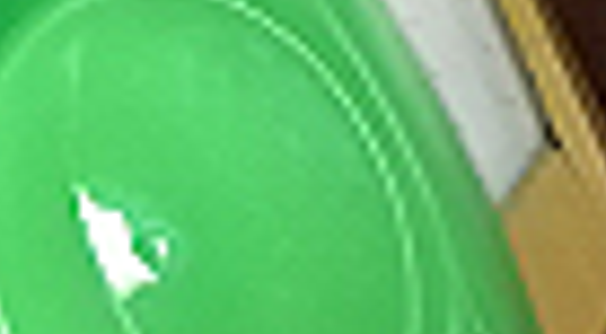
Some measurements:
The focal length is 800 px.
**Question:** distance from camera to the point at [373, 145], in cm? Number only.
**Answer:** 14.9

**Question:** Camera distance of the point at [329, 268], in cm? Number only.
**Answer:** 15.8

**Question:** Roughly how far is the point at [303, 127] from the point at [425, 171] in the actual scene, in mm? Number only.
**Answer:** 65

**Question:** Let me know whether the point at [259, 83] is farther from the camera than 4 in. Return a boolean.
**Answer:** true

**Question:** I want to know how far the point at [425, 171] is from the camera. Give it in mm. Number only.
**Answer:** 94

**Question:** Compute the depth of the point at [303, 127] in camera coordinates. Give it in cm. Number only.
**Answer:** 15.7

